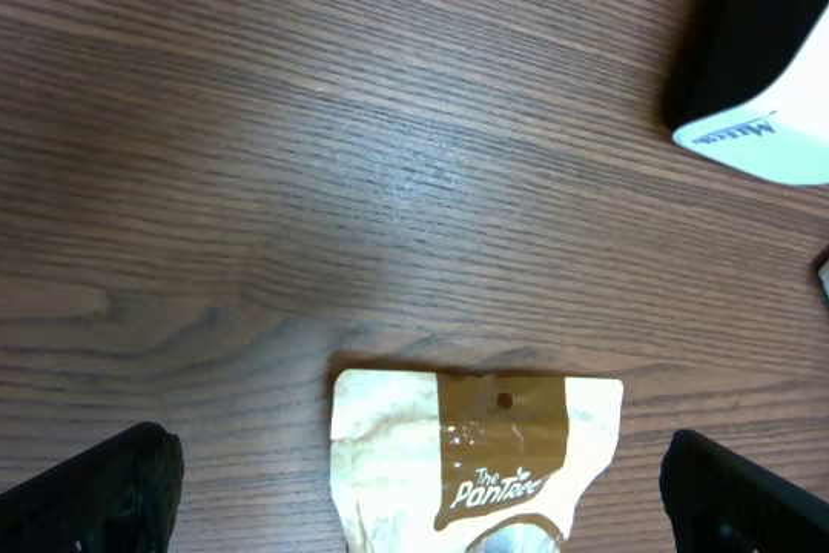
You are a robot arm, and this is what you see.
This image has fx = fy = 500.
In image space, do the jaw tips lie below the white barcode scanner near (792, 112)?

yes

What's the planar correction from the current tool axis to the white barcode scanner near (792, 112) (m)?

0.137 m to the right and 0.047 m up

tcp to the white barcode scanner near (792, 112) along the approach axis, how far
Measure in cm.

11.5 cm

